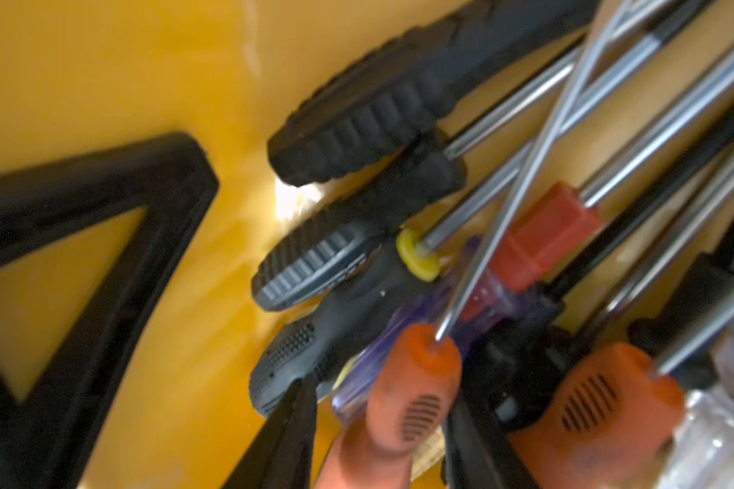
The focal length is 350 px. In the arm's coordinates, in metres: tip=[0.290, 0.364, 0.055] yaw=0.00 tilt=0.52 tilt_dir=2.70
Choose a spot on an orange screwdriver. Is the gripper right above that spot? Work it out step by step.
Orange screwdriver: pixel (409, 398)
Where the gripper would land: (384, 395)
Offset right in the picture ≈ 0.012 m
Offset up in the picture ≈ 0.013 m
Picture right, in the arm's axes = (cos(yaw), sin(yaw)) = (cos(0.00), sin(0.00)) = (1.000, 0.000)
Picture up, in the arm's axes = (-sin(yaw), cos(yaw)) = (0.000, 1.000)
Move = offset right × picture right + offset up × picture up = 0.012 × (1.000, 0.000) + 0.013 × (0.000, 1.000) = (0.012, 0.013) m
Goal = tip + move = (0.290, 0.364) + (0.012, 0.013) = (0.302, 0.377) m
Length of the move = √(0.012² + 0.013²) = 0.018 m
Lined up (within 0.02 m)? 0.018 < 0.02, so yes
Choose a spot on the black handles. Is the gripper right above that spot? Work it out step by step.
Black handles: pixel (435, 62)
Where the gripper would land: (384, 395)
Offset right in the picture ≈ 0.012 m
Offset up in the picture ≈ 0.080 m
Picture right, in the arm's axes = (cos(yaw), sin(yaw)) = (cos(0.00), sin(0.00)) = (1.000, 0.000)
Picture up, in the arm's axes = (-sin(yaw), cos(yaw)) = (0.000, 1.000)
Move = offset right × picture right + offset up × picture up = 0.012 × (1.000, 0.000) + 0.080 × (0.000, 1.000) = (0.012, 0.080) m
Goal = tip + move = (0.290, 0.364) + (0.012, 0.080) = (0.302, 0.444) m
Length of the move = √(0.012² + 0.080²) = 0.081 m
Lined up (within 0.02 m)? 0.081 ≥ 0.02, so no
